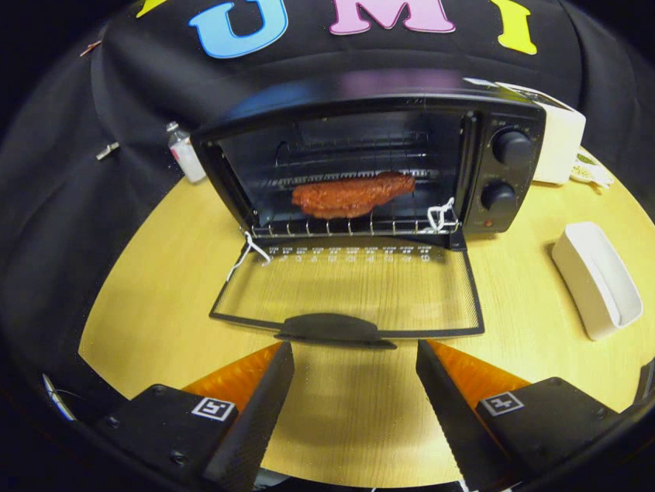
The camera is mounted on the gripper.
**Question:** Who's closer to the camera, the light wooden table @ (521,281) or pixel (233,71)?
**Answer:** the light wooden table @ (521,281)

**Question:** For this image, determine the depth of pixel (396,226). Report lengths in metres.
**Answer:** 0.270 metres

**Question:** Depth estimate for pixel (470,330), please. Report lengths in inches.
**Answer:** 8.0 inches

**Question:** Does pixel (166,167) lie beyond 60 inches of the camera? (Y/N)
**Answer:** N

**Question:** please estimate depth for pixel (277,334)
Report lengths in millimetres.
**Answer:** 252 millimetres

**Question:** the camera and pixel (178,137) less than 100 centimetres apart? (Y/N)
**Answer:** Y

